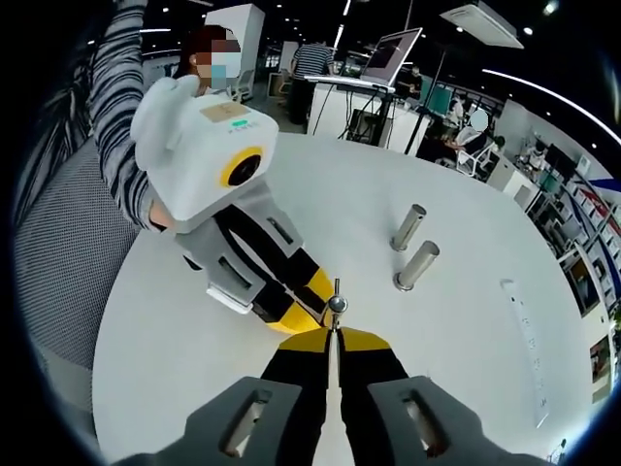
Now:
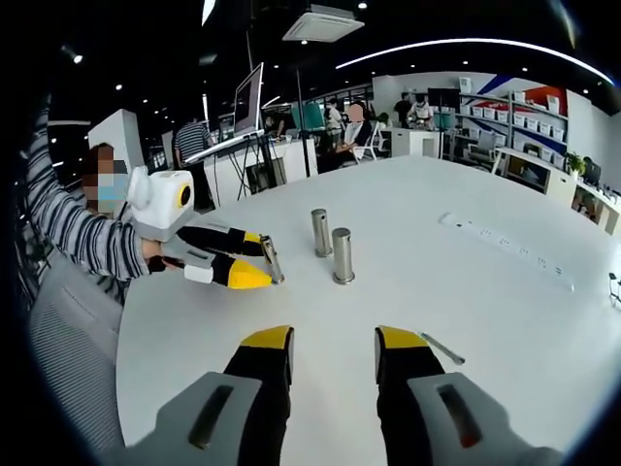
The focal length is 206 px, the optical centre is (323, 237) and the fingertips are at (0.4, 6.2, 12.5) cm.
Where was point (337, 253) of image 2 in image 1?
[414, 262]
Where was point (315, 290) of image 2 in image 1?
[371, 279]
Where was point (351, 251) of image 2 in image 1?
[426, 268]
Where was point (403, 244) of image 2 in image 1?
[465, 284]
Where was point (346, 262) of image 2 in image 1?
[416, 274]
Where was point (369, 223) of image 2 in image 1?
[449, 243]
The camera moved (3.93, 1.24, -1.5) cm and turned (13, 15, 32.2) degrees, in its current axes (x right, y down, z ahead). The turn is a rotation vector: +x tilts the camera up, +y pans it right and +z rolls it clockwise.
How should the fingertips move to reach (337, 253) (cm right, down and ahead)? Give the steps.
Match in image 1: (414, 262)
Lens distortion: too large to triangulate
Estimated depth: about 22.2 cm
Right of the camera = (x - centre x) * depth / focal length = (337 - 323) * 22.2 / 206 = 1.5 cm
Down from the camera = (y - centre y) * depth / focal length = (253 - 237) * 22.2 / 206 = 1.7 cm
From the fingertips = (right, down, depth) - fingertips = (1.5, 1.7, 22.2) - (0.4, 6.2, 12.5) = (1.1, -4.5, 9.7) cm
Between the fingers? no
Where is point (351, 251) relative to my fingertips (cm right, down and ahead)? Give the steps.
Match in image 1: (426, 268)
Lens distortion: too large to triangulate
Estimated depth: about 22.3 cm
Right of the camera = (x - centre x) * depth / focal length = (351 - 323) * 22.3 / 206 = 3.0 cm
Down from the camera = (y - centre y) * depth / focal length = (251 - 237) * 22.3 / 206 = 1.5 cm
From the fingertips = (right, down, depth) - fingertips = (3.0, 1.5, 22.3) - (0.4, 6.2, 12.5) = (2.6, -4.7, 9.8) cm
Between the fingers? no
